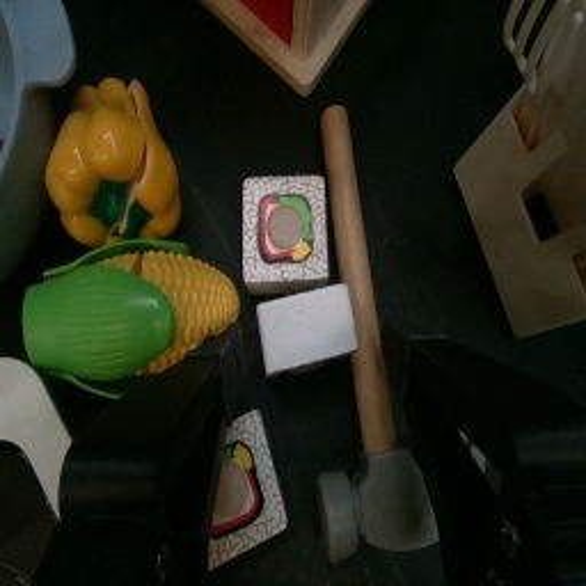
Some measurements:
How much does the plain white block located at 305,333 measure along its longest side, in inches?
1.4 inches
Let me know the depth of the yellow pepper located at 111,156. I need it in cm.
13.8 centimeters
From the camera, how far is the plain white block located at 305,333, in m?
0.140 meters
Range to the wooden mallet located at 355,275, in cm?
16.7 centimeters
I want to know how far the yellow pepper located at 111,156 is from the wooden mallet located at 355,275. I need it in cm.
10.9 centimeters
